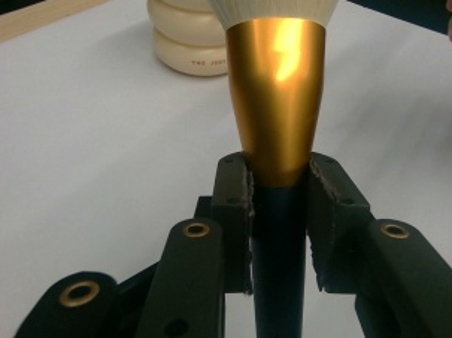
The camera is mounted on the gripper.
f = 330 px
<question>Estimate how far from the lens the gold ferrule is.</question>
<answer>The gold ferrule sits 3.0 inches from the camera.</answer>
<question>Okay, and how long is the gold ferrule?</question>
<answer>The physical length of the gold ferrule comes to roughly 1.6 inches.</answer>
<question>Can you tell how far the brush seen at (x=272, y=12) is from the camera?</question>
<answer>The brush seen at (x=272, y=12) appears at a camera distance of 3.0 inches.</answer>
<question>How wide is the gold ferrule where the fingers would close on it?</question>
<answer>The breadth of the gold ferrule is about 0.9 inches.</answer>
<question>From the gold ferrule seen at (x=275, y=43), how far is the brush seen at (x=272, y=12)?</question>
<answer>A string stretched from the gold ferrule seen at (x=275, y=43) to the brush seen at (x=272, y=12) would measure 0.3 inches.</answer>
